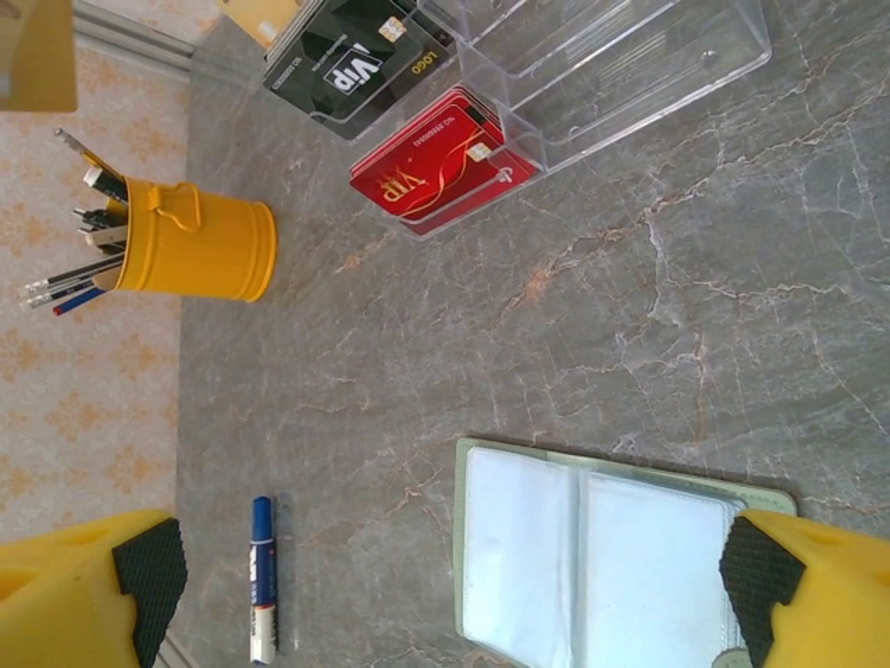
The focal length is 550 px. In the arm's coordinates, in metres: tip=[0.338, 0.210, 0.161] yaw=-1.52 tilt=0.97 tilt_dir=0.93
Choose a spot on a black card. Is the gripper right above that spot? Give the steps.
Black card: at (359, 54)
Where the gripper would land: (759, 457)
Offset right in the image ≈ -0.133 m
Offset up in the image ≈ 0.177 m
Image right, in the arm's axes = (cos(yaw), sin(yaw)) = (cos(-1.52), sin(-1.52)) = (0.051, -0.999)
Image up, in the arm's axes = (-sin(yaw), cos(yaw)) = (0.999, 0.051)
Move = offset right × image right + offset up × image up = -0.133 × (0.051, -0.999) + 0.177 × (0.999, 0.051) = (0.170, 0.142) m
Goal = tip + move = (0.338, 0.210) + (0.170, 0.142) = (0.508, 0.352) m
Length of the move = √(0.170² + 0.142²) = 0.222 m
Lined up (within 0.02 m)? 0.222 ≥ 0.02, so no
